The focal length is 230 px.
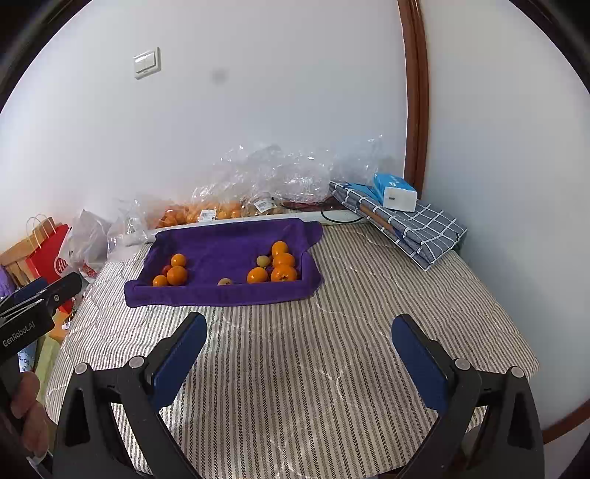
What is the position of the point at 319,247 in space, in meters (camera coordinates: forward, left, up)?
(0.482, -0.042, 0.008)

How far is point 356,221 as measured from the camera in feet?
1.657

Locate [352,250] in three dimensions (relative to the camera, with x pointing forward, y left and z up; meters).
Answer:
(0.467, -0.112, 0.001)

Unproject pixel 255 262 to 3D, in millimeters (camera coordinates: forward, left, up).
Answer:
(436, 85, -23)

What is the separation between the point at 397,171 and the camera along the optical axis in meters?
0.688

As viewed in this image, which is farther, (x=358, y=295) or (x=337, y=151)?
(x=337, y=151)

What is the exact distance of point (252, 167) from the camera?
0.605 m

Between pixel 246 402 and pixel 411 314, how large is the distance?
273 mm

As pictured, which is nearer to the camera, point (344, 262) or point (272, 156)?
point (344, 262)

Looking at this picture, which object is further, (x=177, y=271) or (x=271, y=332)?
(x=177, y=271)

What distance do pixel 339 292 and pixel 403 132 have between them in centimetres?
58.4

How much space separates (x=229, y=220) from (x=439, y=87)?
698mm

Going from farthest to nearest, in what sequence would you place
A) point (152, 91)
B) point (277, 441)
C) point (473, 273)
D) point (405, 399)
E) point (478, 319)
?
point (152, 91) > point (473, 273) > point (478, 319) > point (405, 399) > point (277, 441)

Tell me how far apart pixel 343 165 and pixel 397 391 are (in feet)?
1.882

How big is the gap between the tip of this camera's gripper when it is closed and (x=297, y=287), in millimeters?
220

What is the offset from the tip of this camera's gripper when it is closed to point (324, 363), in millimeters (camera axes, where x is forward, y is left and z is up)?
(140, -32, -110)

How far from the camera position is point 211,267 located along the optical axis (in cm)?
43.4

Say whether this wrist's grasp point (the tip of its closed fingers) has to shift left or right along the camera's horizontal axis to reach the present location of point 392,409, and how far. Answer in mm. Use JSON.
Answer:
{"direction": "right", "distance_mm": 110}

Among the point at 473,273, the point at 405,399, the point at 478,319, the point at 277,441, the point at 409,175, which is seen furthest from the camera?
the point at 409,175

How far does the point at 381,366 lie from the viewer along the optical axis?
10.11 inches

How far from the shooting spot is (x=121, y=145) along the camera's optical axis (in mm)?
497

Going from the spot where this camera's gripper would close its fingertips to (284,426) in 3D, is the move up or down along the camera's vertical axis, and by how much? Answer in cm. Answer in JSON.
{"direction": "down", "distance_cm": 16.3}

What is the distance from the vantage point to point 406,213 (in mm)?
518

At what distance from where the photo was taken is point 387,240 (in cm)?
48.9

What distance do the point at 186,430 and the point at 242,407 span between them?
8.3 cm

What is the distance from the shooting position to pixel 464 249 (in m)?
0.497

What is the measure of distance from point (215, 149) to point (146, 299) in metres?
0.450
